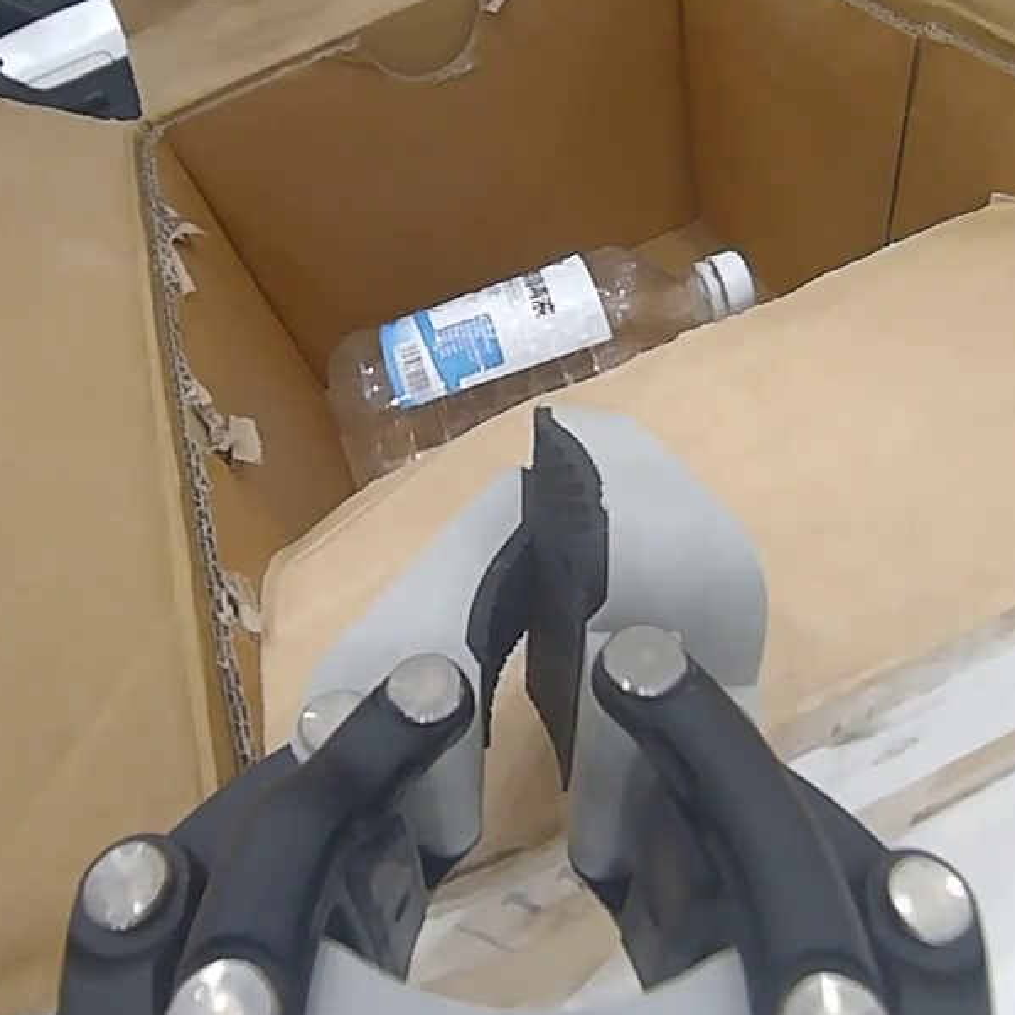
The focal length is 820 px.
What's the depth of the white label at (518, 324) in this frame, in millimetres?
334 millimetres.

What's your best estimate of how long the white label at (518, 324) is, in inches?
3.6 inches.

